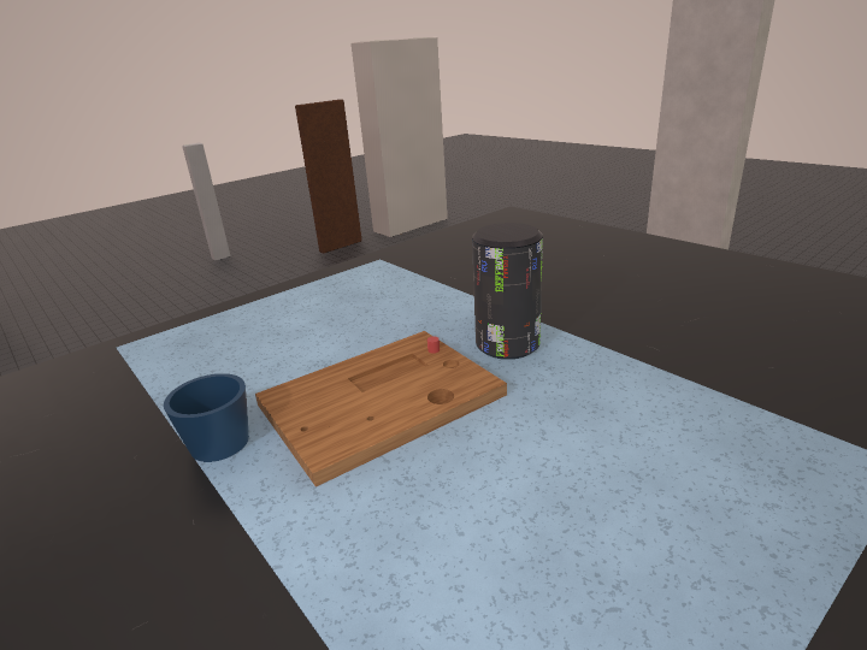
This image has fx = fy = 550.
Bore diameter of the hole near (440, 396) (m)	0.023
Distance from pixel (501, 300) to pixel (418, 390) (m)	0.115
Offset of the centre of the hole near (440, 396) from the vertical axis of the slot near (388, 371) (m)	0.066
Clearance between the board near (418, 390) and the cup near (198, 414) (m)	0.018
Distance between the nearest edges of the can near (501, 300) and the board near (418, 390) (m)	0.027
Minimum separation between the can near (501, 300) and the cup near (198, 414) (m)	0.226
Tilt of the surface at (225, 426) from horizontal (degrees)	81
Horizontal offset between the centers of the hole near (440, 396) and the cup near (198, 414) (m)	0.187
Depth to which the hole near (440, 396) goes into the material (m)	0.012
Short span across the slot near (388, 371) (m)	0.030
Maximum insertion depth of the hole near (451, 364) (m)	0.005
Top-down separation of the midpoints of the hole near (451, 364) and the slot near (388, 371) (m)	0.059
